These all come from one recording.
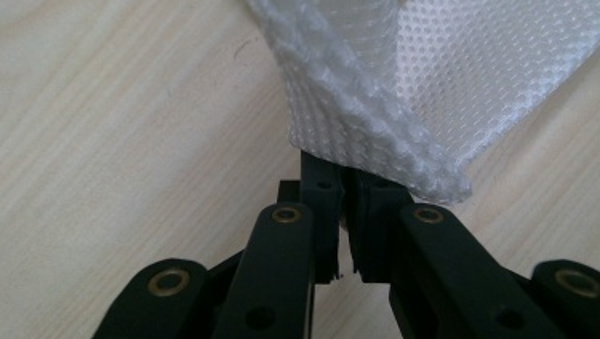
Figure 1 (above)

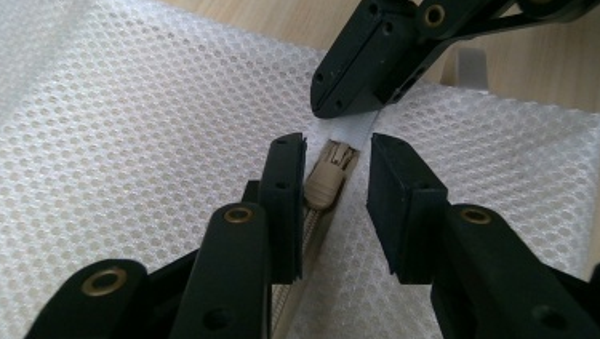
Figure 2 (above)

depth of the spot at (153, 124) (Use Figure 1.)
Approx. 13.0 cm
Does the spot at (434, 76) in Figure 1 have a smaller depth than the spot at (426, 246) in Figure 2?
No
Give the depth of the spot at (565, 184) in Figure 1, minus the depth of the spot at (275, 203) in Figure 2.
5.6 cm
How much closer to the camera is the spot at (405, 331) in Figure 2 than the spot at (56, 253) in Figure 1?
2.3 cm
